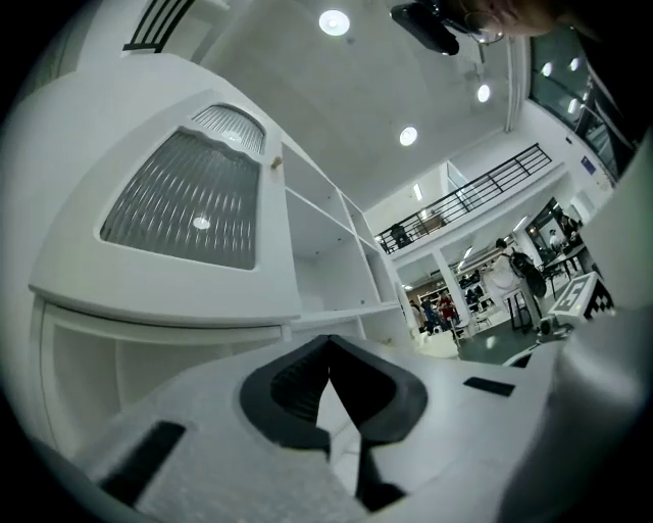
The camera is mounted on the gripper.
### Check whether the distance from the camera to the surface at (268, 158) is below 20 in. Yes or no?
Yes

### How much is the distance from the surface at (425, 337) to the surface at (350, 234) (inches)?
69.4 in

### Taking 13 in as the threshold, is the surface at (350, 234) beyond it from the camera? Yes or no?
Yes

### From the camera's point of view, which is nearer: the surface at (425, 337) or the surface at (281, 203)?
The surface at (281, 203)

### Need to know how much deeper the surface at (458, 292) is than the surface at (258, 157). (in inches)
112.7 in

